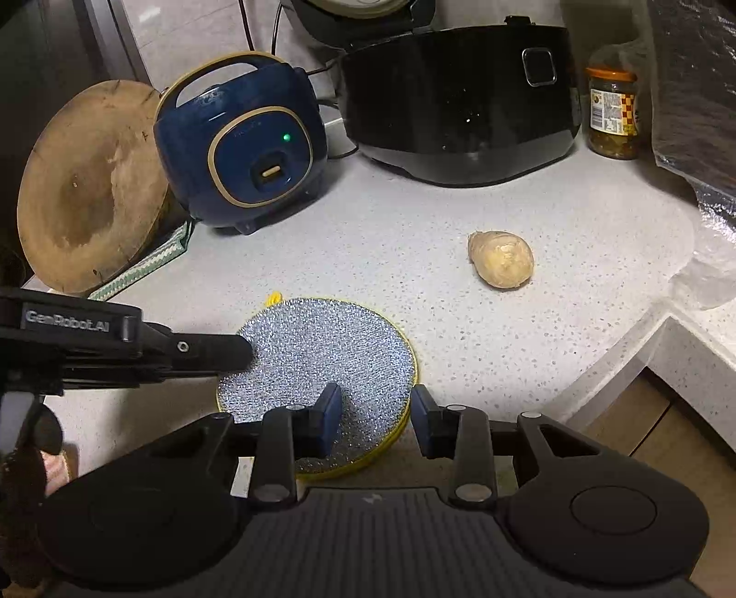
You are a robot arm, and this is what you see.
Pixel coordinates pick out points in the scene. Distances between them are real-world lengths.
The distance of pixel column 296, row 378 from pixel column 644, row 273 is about 24.0 centimetres.
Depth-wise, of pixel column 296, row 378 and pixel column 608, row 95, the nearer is pixel column 296, row 378.
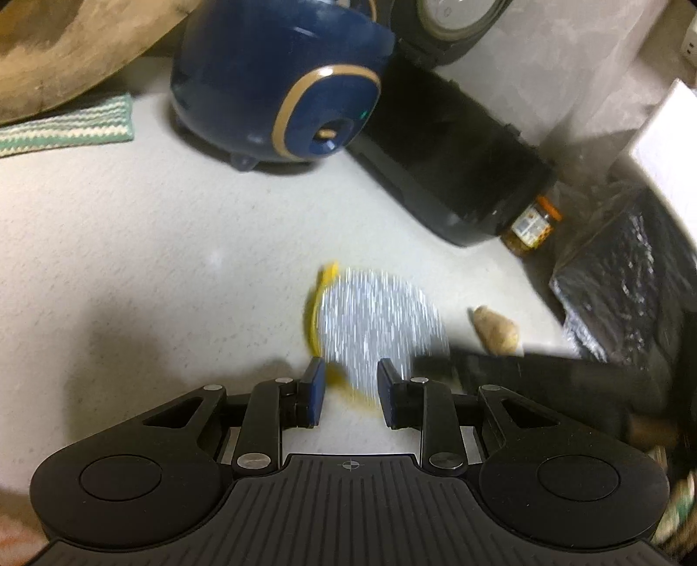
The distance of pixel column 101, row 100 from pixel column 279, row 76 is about 23.8 centimetres.
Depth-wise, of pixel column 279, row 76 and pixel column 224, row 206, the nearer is pixel column 279, row 76.
